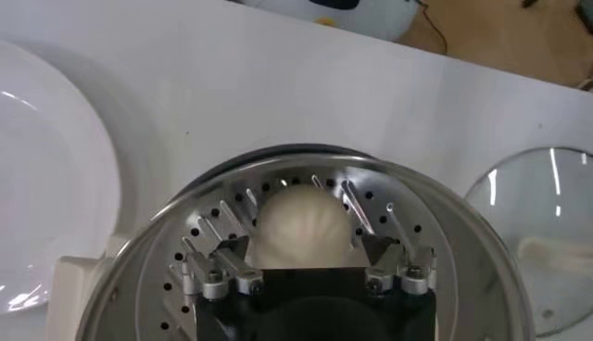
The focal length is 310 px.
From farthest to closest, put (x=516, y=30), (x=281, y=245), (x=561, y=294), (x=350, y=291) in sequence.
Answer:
1. (x=516, y=30)
2. (x=561, y=294)
3. (x=281, y=245)
4. (x=350, y=291)

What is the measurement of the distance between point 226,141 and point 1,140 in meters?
0.254

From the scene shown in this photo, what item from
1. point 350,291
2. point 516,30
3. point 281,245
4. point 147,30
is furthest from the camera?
point 516,30

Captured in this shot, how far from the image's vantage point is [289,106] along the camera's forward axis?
37.9 cm

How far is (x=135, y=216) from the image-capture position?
0.382 metres

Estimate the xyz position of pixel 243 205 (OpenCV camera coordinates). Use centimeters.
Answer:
(-4.8, 2.5, 26.4)

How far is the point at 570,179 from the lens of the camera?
0.434m

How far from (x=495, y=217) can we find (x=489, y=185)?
0.048m

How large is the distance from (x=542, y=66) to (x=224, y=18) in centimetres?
139.2

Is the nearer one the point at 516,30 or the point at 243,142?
the point at 243,142

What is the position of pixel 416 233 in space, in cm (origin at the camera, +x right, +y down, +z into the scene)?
(10.5, 5.2, 27.3)

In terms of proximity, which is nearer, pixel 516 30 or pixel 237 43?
pixel 237 43

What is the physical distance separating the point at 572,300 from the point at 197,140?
575mm

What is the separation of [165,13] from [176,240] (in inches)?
10.43

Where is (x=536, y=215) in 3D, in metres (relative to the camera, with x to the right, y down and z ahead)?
(0.343, 0.057, 0.436)

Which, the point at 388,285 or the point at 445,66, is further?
the point at 445,66

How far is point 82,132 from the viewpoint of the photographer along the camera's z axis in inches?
13.45

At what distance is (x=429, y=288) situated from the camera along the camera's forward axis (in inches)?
5.86

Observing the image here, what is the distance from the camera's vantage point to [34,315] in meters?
0.388

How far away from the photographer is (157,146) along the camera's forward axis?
1.219 feet

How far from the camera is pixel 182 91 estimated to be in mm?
364

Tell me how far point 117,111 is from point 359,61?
299 millimetres

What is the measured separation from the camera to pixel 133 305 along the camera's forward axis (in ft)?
0.779
